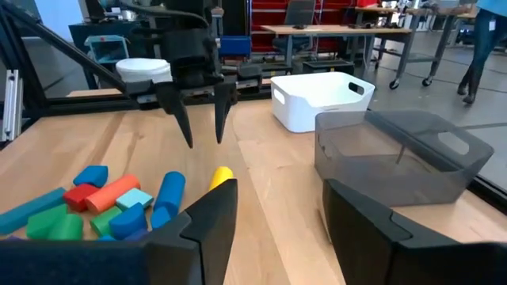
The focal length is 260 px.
To touch the green block near (41, 221), the robot must shift its gripper 252 millimeters to the left, 128 millimeters down and 142 millimeters forward.
The blue block near (92, 176) sits 348 millimeters from the gripper's fingertips.
The approach-axis offset between the TCP and the red block near (74, 196) is 183 millimeters.
To line up on the red block near (74, 196), the camera view shows the gripper should go down.
